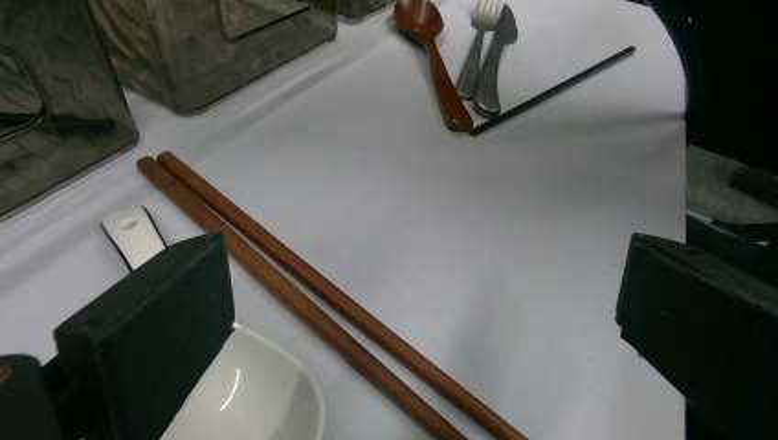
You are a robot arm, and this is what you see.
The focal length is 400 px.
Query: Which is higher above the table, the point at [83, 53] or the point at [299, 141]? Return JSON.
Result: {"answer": "point at [83, 53]"}
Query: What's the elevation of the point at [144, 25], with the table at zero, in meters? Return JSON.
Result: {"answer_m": 0.047}
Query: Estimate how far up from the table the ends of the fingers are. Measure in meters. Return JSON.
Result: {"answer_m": 0.051}
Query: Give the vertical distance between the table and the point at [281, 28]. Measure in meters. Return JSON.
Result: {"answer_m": 0.026}
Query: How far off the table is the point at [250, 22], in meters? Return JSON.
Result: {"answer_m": 0.037}
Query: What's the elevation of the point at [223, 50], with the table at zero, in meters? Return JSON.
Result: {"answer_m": 0.029}
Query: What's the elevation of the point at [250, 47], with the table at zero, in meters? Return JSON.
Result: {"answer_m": 0.024}
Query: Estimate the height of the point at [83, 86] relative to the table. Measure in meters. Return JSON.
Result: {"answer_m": 0.037}
